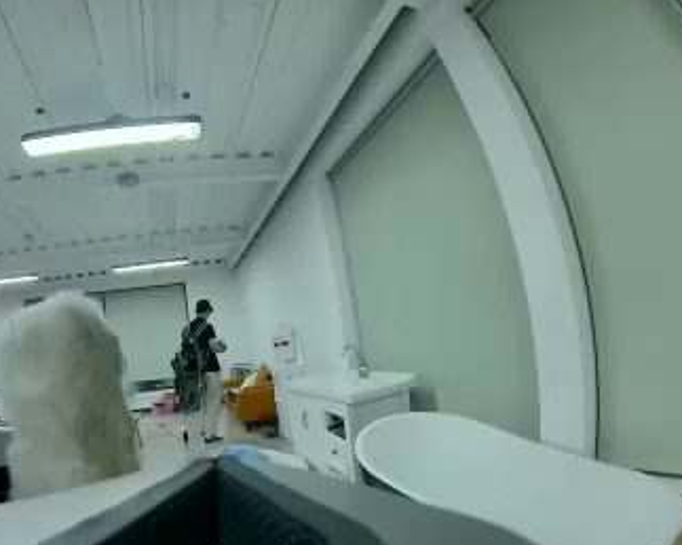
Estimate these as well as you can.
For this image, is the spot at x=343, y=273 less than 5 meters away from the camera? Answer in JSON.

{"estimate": true}

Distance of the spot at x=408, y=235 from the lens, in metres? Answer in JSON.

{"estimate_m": 2.19}

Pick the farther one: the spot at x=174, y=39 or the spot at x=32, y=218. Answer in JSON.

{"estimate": "spot at x=32, y=218"}

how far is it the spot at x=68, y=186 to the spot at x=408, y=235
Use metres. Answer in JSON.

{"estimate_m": 2.73}

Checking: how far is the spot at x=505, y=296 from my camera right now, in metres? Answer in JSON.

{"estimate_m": 1.60}

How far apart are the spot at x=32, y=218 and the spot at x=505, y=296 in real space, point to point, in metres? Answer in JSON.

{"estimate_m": 4.24}

